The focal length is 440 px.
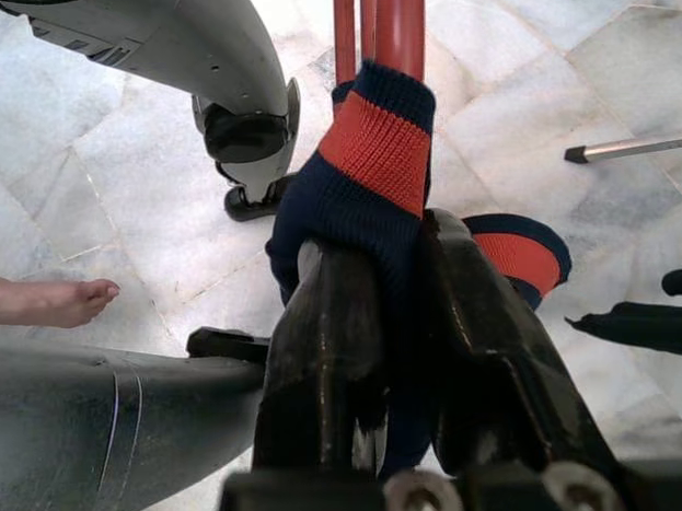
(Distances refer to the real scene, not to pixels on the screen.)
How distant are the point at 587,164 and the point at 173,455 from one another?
0.79 metres

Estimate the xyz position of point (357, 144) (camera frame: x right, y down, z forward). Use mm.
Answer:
(3, -18, 70)

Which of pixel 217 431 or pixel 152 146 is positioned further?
pixel 152 146

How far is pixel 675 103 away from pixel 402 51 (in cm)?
95.5

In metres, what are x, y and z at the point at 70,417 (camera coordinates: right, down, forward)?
(-0.115, 0.069, 0.187)

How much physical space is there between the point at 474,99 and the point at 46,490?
811 mm

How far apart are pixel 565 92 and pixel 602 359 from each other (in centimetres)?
47.4

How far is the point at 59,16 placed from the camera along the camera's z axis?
0.734 feet

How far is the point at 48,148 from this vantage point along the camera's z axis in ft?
2.69

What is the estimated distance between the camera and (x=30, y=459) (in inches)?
6.71

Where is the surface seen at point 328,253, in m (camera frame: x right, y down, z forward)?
(-0.002, 0.000, 0.068)

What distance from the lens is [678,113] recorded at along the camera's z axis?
2.547 feet

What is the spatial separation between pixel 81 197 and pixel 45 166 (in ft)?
0.32

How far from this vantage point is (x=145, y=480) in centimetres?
22.6

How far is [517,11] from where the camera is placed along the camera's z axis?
2.701ft

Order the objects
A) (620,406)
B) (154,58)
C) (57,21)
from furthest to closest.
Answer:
(620,406), (154,58), (57,21)

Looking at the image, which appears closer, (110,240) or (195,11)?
(195,11)

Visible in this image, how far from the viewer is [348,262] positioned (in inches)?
2.62

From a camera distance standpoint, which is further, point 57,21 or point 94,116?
point 94,116

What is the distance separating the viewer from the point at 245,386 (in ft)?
1.09

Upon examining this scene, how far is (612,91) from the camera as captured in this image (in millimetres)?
789

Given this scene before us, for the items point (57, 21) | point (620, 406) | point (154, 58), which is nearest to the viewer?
point (57, 21)

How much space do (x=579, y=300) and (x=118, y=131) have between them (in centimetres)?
87.6
